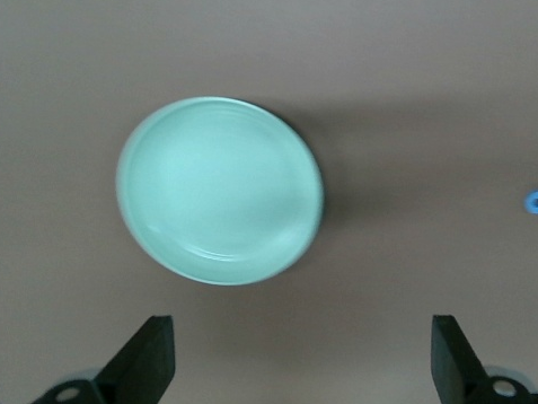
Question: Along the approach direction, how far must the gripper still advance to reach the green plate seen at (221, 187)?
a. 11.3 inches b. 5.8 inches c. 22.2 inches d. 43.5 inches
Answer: a.

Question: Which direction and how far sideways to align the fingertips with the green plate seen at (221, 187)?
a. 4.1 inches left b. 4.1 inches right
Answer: a.

